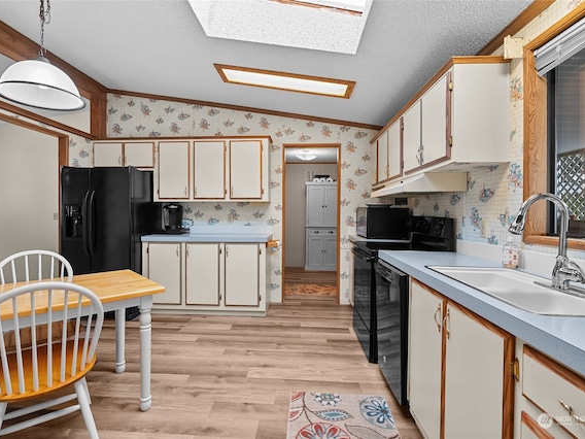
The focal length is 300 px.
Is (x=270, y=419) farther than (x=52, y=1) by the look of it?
No

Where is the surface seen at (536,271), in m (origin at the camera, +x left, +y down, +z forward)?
(-1.27, 0.27, 1.59)

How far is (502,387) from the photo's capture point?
956mm

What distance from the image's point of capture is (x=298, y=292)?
181 inches

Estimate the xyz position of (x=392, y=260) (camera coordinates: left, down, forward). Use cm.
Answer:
(-67, 27, 201)

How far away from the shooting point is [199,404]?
1.85m

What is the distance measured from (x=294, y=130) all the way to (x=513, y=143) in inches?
105

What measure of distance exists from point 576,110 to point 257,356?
260 centimetres

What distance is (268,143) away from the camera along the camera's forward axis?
3.71m

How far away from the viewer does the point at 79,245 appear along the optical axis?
3.26 m

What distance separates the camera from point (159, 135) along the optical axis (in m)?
4.00

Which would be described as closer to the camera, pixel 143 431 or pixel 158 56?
pixel 143 431

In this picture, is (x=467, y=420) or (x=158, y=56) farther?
(x=158, y=56)

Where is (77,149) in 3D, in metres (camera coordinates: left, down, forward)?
(2.64, -0.85, 3.57)

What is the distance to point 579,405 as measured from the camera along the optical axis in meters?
0.69

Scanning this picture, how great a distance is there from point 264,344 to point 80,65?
11.7ft

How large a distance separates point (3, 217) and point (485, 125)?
18.4ft

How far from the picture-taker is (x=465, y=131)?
1.77 metres

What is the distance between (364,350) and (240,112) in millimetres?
3215

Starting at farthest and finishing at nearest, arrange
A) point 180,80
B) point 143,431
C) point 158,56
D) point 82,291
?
point 180,80
point 158,56
point 143,431
point 82,291

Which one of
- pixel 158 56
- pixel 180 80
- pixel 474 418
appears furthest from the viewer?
pixel 180 80

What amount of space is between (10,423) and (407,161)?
321 centimetres

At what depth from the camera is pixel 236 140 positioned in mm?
3637
